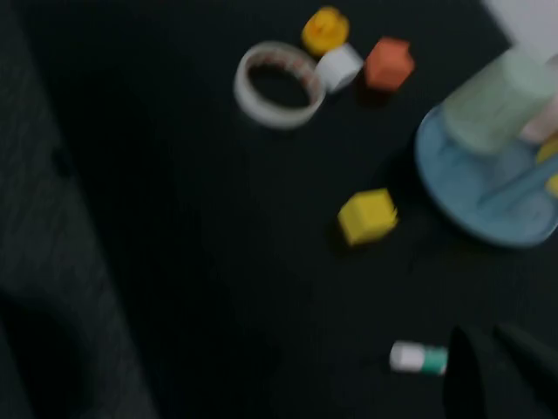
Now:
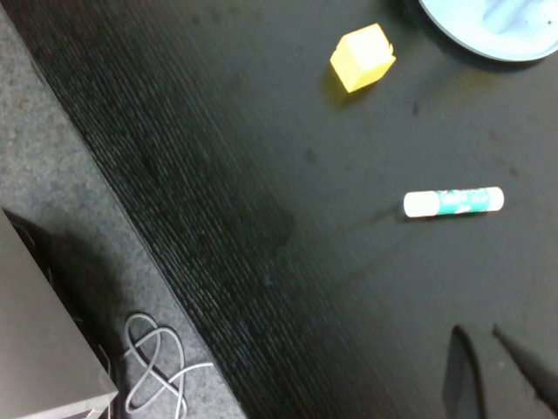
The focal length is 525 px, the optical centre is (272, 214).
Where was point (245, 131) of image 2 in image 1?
[254, 259]
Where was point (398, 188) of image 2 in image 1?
[385, 339]
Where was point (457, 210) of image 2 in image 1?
[440, 370]
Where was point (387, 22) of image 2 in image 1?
[394, 186]
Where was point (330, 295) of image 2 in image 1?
out of view
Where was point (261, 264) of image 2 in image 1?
[245, 391]
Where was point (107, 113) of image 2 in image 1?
[133, 221]
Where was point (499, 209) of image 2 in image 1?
hidden
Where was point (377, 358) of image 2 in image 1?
out of view
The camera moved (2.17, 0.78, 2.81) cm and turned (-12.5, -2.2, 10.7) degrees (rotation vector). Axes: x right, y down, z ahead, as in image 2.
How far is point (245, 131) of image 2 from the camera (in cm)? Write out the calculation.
Match in image 1: (254, 259)
Lens distortion: small
With the camera's turn undone = (254, 259) rotated by (12.5, 2.2, -10.7) degrees = (272, 145)
Disparity in x = 272 - 245 = 27 px
Pixels from centre = 272 - 272 = 0 px
Depth = (focal length * move right - pixels from centre * move ahead) / disparity = (525 * 2.17 - 0 * 2.81) / 27 = (1139.25 - 0) / 27 = 1139.25 / 27 = 42.2 cm
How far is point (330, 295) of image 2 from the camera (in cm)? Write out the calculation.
Match in image 1: out of view, so can't triangulate
Depth ≈ 40.9 cm
